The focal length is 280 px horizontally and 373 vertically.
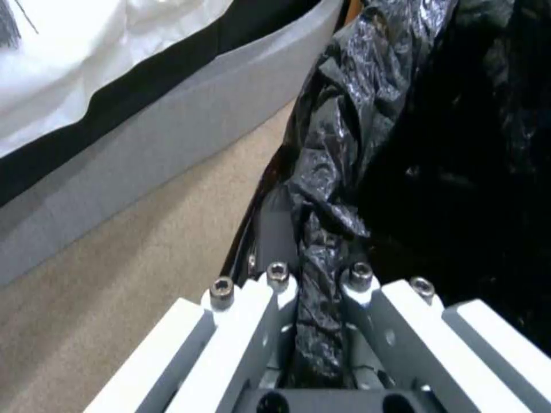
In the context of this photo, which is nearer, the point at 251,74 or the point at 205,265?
the point at 205,265

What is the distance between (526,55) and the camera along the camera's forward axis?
0.523 ft

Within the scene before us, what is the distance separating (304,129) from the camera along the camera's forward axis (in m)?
0.15

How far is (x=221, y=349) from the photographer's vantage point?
0.07 meters

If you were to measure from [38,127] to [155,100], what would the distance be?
227 mm

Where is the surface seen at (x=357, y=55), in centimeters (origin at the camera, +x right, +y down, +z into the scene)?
(4.4, -6.1, 15.2)

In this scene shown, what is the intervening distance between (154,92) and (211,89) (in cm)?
14.1

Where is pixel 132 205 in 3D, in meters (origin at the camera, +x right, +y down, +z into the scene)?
(-0.308, 0.000, 0.597)

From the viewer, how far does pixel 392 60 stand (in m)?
0.16

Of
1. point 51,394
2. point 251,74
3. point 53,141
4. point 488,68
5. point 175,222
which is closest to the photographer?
point 488,68

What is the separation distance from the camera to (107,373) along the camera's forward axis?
438mm

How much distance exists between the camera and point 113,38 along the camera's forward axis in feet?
1.06

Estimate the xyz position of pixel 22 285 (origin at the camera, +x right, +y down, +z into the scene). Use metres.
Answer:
(-0.437, 0.103, 0.474)

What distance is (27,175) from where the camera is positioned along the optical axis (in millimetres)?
343

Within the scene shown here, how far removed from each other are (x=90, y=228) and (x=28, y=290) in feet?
0.39

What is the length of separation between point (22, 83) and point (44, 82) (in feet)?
0.06

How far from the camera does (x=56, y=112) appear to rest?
0.30 m

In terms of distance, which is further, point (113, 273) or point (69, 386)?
point (113, 273)

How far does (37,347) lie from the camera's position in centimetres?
43.6

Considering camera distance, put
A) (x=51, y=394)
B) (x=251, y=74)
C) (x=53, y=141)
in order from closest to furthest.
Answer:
(x=53, y=141) → (x=51, y=394) → (x=251, y=74)

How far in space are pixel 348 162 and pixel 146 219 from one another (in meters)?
0.55

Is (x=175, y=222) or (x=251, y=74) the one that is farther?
(x=251, y=74)

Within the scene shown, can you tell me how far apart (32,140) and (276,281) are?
14.55 inches
